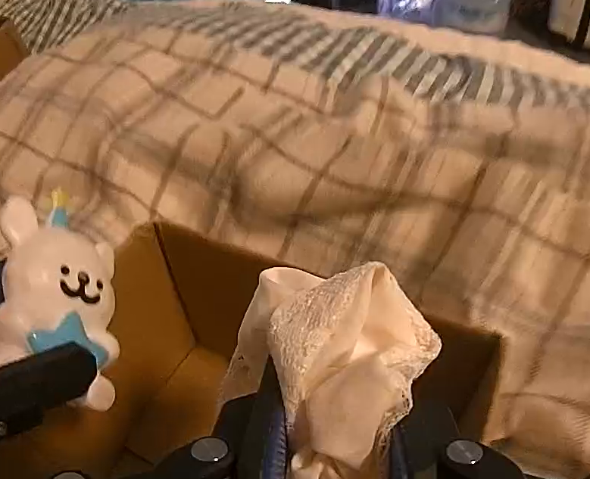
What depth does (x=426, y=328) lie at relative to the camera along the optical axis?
0.339ft

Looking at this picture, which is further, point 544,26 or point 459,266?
point 544,26

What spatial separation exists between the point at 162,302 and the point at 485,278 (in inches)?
7.19

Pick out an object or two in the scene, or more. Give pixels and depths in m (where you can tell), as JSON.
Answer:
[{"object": "bunched cream lace cloth", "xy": [344, 362]}, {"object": "plaid blanket", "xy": [563, 219], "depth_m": 0.240}]

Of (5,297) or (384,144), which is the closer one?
(5,297)

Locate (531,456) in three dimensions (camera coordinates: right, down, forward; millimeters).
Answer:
(121, 114, 202)

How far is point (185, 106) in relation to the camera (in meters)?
0.33

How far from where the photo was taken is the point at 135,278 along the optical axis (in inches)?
9.21

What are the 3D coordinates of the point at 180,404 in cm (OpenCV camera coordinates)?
(-7.0, 9.9, 26.4)

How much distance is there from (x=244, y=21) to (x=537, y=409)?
0.40 m

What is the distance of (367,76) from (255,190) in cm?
12.4

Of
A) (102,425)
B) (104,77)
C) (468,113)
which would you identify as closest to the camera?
(102,425)

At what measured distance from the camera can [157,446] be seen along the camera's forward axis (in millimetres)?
247

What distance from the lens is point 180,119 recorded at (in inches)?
12.88

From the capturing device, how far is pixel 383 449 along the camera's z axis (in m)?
0.09

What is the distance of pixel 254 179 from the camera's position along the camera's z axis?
0.30 metres

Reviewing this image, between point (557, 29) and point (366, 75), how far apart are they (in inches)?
63.89

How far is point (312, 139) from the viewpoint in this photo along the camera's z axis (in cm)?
30.2
